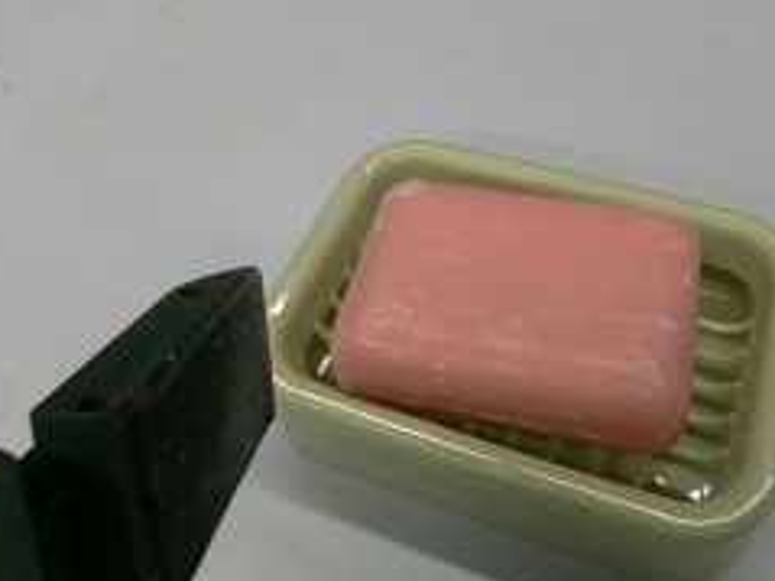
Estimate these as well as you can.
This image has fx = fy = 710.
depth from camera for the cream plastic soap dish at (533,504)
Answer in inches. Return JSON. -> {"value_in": 5.8}
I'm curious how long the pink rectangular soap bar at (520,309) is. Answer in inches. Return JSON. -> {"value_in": 2.9}
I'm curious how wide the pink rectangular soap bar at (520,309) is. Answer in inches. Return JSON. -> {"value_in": 2.1}
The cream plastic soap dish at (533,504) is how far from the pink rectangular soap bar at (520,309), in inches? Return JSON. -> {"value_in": 1.6}
